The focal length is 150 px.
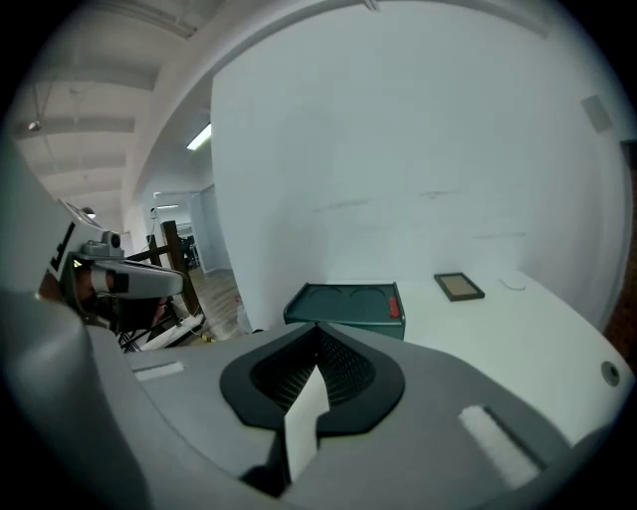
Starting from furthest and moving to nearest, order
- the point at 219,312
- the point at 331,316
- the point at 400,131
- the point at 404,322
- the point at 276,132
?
the point at 219,312 → the point at 276,132 → the point at 400,131 → the point at 331,316 → the point at 404,322

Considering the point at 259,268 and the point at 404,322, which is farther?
the point at 259,268

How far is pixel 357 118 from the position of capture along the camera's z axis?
39.9 cm

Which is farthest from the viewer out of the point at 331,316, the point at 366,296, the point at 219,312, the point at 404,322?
the point at 219,312

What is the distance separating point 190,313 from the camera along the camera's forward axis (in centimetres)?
141.1

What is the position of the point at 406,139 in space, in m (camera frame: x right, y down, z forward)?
(0.275, -0.356, 0.372)

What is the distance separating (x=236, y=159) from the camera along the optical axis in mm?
605

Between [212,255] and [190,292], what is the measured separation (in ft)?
9.92

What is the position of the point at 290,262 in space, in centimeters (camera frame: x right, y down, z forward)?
(-12.9, 4.5, 64.7)

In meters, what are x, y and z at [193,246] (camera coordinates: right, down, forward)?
(-4.434, -0.200, 4.376)

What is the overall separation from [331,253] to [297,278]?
0.20 m

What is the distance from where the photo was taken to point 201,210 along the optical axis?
3711mm

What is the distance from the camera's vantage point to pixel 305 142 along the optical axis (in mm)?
484

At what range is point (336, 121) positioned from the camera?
1.391 ft

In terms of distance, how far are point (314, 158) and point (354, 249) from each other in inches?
14.20

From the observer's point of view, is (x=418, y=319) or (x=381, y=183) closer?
(x=418, y=319)

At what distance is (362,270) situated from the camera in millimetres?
543

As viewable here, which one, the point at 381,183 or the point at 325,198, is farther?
the point at 325,198

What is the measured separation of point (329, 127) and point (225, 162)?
21.95 inches

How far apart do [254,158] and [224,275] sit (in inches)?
140.53

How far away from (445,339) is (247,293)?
90.2 cm

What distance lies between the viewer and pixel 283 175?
0.55 meters

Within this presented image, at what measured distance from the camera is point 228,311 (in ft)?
5.97
